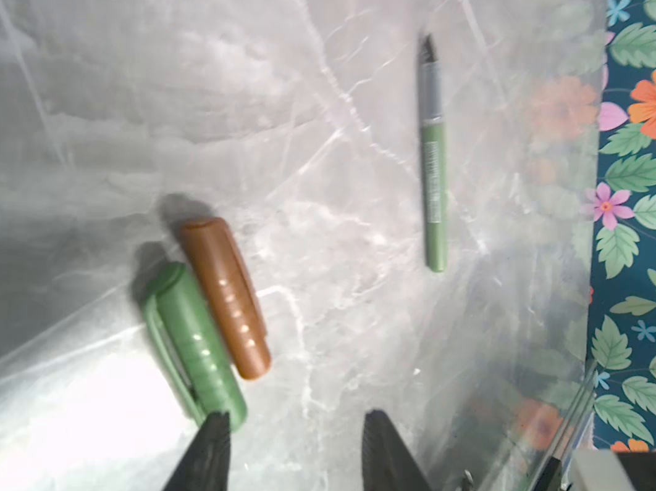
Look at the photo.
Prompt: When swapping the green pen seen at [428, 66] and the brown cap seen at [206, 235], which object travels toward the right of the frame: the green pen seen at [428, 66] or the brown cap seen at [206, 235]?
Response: The brown cap

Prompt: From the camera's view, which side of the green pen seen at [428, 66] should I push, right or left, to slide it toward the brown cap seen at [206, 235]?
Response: Right

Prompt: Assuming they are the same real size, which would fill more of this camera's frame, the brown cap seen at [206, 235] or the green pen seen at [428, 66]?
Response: The brown cap

